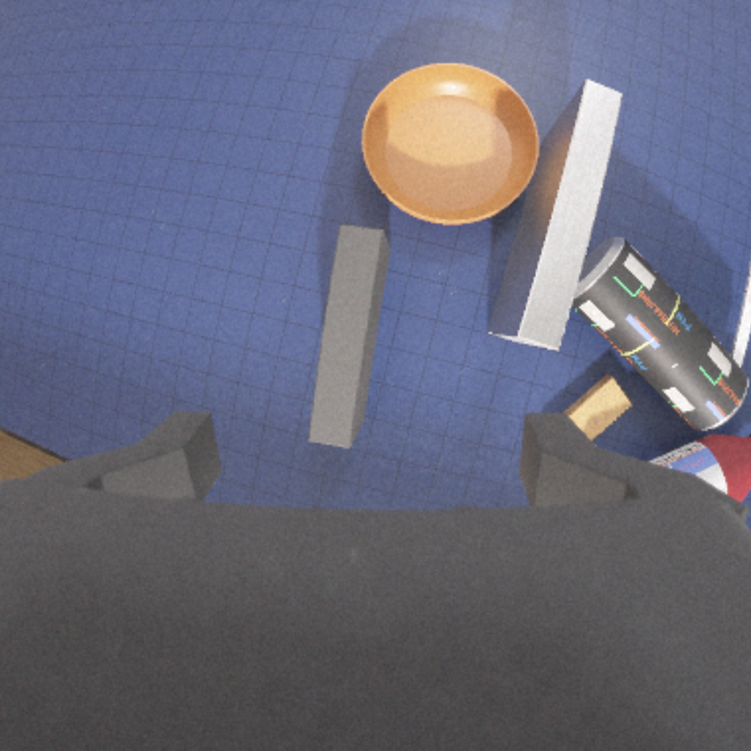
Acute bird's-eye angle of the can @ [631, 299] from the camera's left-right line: 40 degrees
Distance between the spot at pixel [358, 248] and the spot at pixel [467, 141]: 12 cm
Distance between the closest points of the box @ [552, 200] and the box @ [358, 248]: 7 cm
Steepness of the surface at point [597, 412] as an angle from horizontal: 0 degrees
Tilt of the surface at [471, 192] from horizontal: 0 degrees
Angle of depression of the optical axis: 82 degrees
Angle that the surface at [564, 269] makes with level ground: 0 degrees
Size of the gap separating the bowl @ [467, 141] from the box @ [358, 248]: 2 cm
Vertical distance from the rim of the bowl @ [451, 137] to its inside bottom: 2 cm
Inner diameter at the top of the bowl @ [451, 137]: 10 cm
